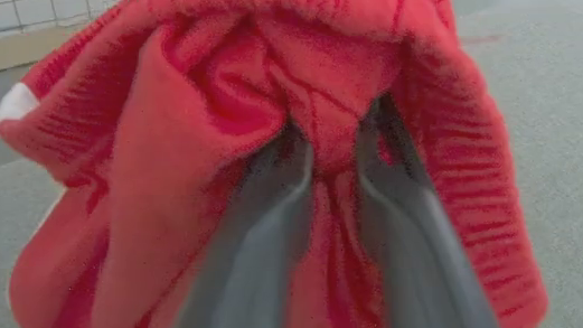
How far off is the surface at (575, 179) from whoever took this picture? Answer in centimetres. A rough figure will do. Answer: 42
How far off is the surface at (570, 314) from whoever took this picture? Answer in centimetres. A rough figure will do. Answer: 35
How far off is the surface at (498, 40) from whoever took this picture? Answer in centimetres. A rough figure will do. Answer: 52
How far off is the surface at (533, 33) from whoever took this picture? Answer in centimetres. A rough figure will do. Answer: 54
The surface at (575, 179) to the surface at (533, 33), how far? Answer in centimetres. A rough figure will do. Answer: 19
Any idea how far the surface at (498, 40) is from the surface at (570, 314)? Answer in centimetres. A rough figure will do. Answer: 27
